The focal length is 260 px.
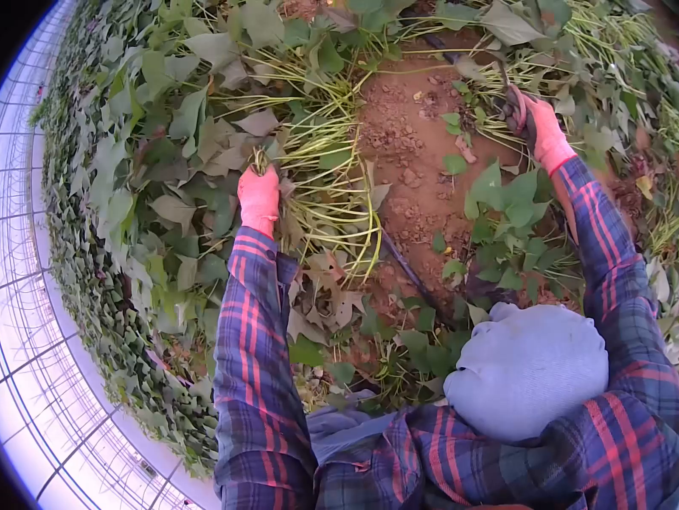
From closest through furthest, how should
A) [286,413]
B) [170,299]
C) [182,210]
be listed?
[286,413], [182,210], [170,299]

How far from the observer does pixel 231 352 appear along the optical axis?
26.4cm

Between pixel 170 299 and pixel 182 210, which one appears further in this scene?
pixel 170 299

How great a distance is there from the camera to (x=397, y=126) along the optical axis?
1.548ft

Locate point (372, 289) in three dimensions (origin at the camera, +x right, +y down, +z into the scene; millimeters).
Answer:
(71, 76, 571)

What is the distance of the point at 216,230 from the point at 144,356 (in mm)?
1059

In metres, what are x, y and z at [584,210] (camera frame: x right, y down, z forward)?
(0.318, -0.064, 0.228)

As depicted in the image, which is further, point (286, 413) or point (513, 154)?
point (513, 154)

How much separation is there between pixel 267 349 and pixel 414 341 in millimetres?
260

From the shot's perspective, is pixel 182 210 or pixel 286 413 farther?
pixel 182 210

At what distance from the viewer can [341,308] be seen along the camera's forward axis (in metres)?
0.526

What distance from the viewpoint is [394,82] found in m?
0.443

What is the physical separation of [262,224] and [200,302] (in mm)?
251

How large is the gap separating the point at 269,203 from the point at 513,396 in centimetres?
36.9

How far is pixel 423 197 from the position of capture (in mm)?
505

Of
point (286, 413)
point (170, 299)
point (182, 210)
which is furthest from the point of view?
point (170, 299)

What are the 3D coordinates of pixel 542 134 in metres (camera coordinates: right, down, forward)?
(0.283, -0.177, 0.262)

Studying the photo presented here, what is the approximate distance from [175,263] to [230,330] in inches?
8.61

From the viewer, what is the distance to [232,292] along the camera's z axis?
311 millimetres

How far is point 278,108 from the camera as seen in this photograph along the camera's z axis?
44.6 cm

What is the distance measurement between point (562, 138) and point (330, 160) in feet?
1.263

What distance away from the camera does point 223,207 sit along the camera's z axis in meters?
0.438

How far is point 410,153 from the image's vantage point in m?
0.496
